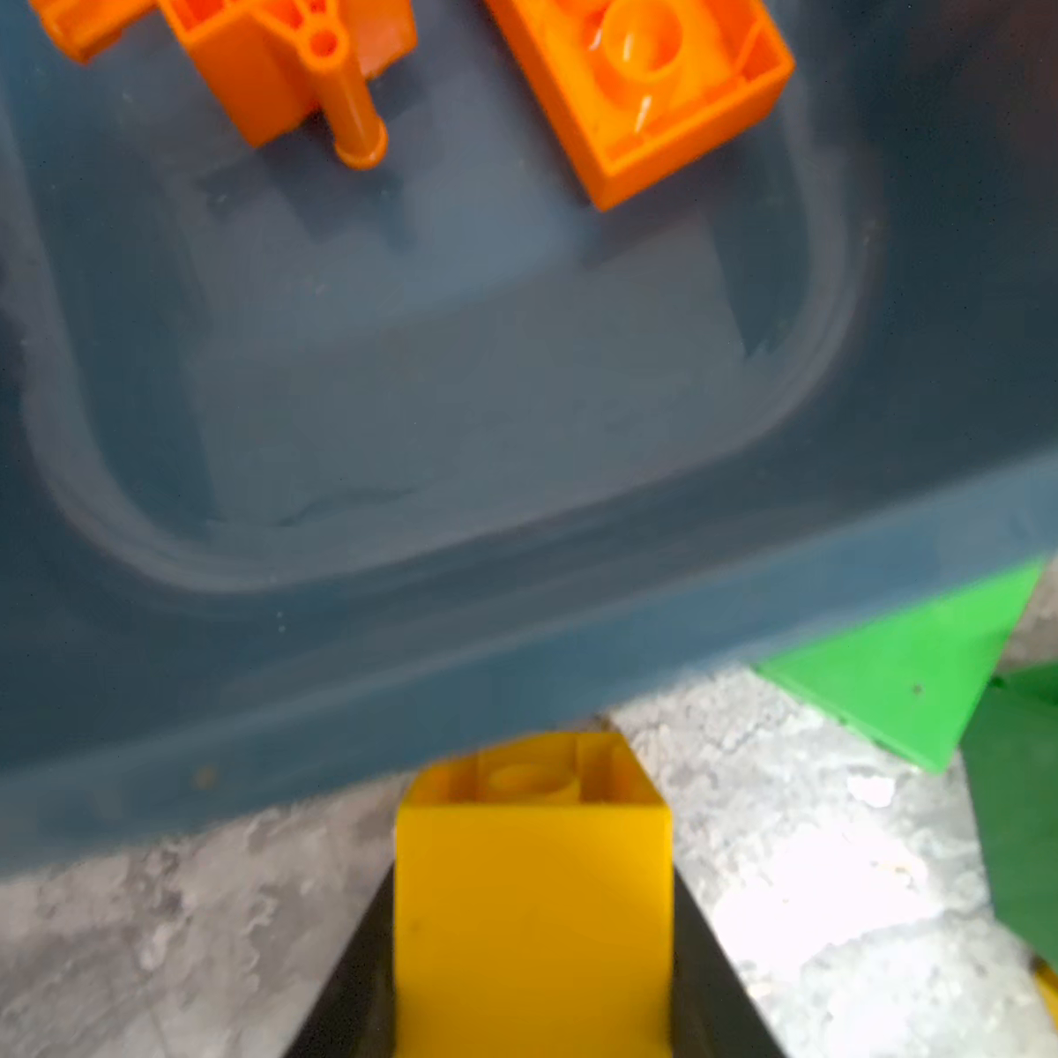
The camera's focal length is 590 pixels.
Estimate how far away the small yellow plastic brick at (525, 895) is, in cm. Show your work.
Physical size ≈ 3.2 cm
Edges: (395, 895), (672, 895)
Size in pixels = 672 − 395 = 277 px
Depth = focal length × physical size / size in pixels = 590 × 3.2 / 277 = 6.8 cm
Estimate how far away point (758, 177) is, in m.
0.095
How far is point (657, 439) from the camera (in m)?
0.096
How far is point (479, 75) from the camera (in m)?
0.098
